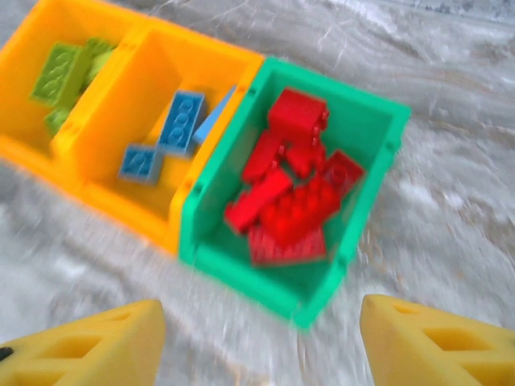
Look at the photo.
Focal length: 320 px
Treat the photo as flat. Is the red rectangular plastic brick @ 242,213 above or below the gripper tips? above
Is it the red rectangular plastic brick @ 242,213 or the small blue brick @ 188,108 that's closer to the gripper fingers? red rectangular plastic brick
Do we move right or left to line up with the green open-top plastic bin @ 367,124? right
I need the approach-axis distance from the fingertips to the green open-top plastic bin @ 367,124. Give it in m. 0.178
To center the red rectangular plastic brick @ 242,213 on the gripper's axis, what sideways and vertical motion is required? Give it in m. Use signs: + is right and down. [-0.014, 0.057]
